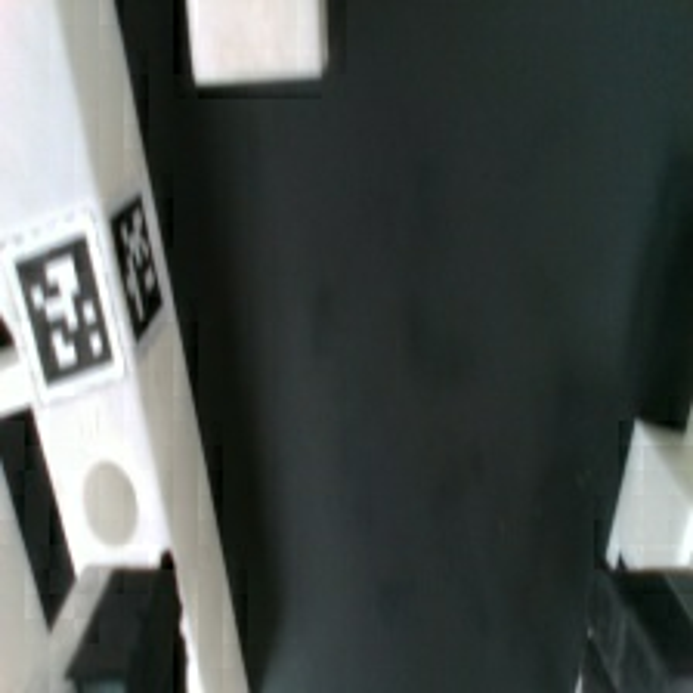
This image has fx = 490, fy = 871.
Checking the spot at pixel (69, 279) against the spot at pixel (279, 341), the one with less depth is the spot at pixel (69, 279).
Relative to the camera, the spot at pixel (279, 310) sits at a depth of 16.3 cm.
Between the spot at pixel (26, 320) and the spot at pixel (539, 450), the one closer to the camera is the spot at pixel (26, 320).
Of the two, the spot at pixel (635, 326) and the spot at pixel (57, 137), the farther is the spot at pixel (635, 326).
The real-world distance between the spot at pixel (69, 279) and the spot at pixel (57, 137) is approximately 2.1 cm.
Measured in 3D, the distance from the spot at pixel (539, 450) to the spot at pixel (635, 326) is 3.8 cm.
